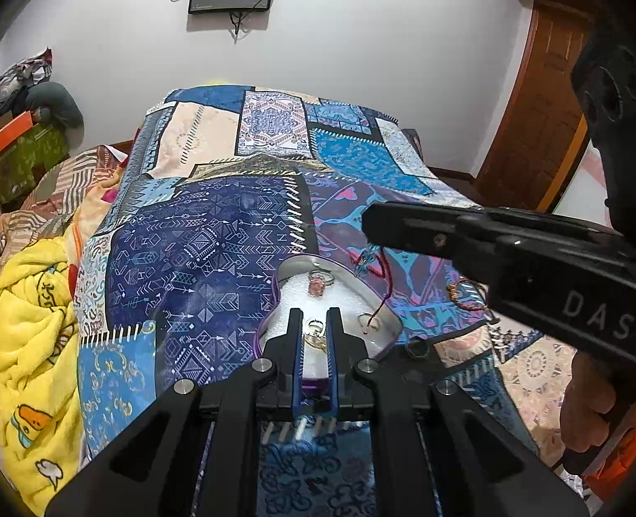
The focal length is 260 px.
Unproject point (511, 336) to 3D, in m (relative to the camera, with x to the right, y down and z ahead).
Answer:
(0.211, 0.087, 0.210)

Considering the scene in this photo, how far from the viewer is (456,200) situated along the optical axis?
1.411ft

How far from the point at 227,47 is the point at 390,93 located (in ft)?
3.257

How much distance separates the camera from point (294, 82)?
1.137m

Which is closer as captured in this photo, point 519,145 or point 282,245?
point 282,245

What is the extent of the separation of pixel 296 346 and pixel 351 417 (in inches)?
1.39

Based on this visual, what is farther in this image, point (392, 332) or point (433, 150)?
point (433, 150)

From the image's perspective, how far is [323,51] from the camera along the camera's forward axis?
40.31 inches

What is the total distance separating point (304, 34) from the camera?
92.8 centimetres

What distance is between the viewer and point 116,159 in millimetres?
592

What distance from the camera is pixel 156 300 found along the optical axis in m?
0.165

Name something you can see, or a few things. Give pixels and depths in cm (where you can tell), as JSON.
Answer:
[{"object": "yellow blanket", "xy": [29, 337]}, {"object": "wooden door", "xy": [543, 108]}, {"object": "purple-rimmed jewelry tin", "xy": [392, 323], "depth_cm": 16.9}, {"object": "dark ring", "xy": [417, 347]}, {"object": "pink-stone ring", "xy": [321, 283]}]

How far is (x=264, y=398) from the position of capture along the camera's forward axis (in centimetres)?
6.8

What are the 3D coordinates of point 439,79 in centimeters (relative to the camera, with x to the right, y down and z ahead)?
(81.4, -118.2, 123.8)

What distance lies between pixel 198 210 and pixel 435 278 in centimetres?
25.8

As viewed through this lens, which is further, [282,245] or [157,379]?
[282,245]

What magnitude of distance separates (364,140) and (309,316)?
0.587 meters

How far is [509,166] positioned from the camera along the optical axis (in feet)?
4.867
